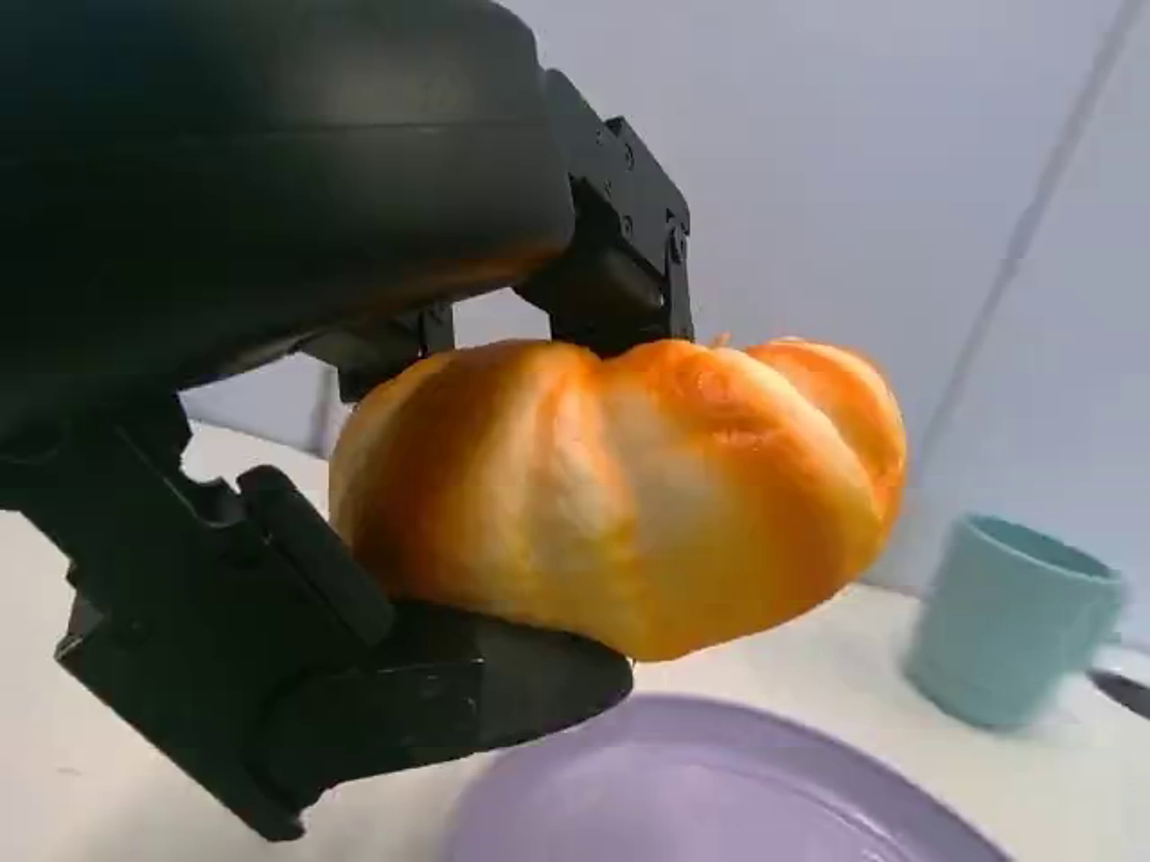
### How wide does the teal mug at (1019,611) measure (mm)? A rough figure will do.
89

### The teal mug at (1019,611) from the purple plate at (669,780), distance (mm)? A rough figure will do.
213

